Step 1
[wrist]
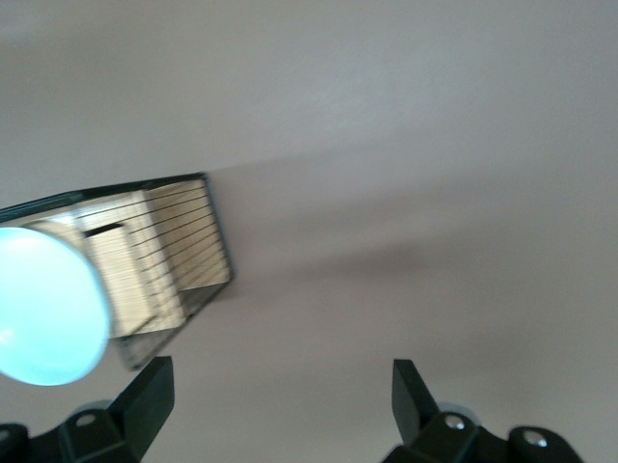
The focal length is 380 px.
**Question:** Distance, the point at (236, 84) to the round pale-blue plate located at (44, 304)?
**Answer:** 0.347 meters

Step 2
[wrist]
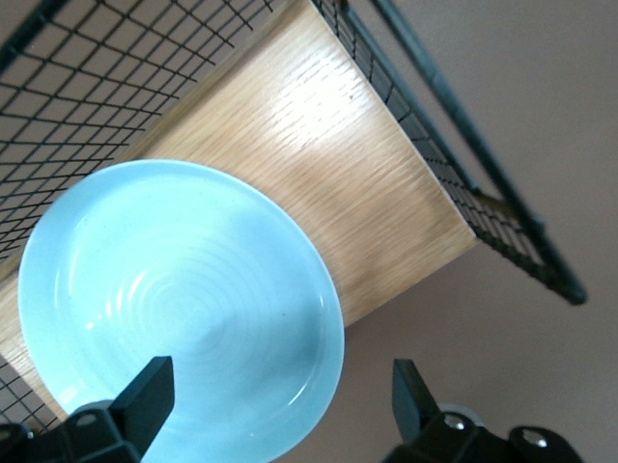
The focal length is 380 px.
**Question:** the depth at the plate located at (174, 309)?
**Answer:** 0.216 meters

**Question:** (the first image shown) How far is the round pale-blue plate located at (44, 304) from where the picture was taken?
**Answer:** 0.414 meters

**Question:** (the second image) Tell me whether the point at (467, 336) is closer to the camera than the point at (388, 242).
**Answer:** no

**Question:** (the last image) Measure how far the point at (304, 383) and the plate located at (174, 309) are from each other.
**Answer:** 0.086 meters

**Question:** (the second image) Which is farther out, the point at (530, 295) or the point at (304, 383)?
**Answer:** the point at (530, 295)

